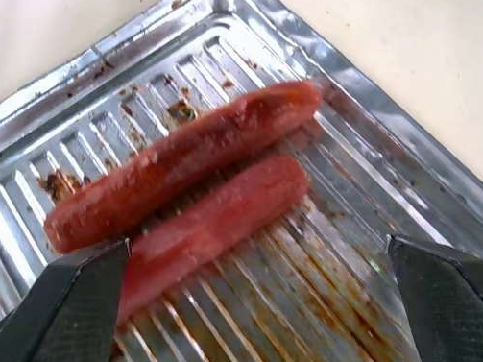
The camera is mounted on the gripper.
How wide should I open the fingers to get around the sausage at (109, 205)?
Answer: Best guess: 16 millimetres.
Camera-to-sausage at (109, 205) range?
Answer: Estimated at 113 millimetres.
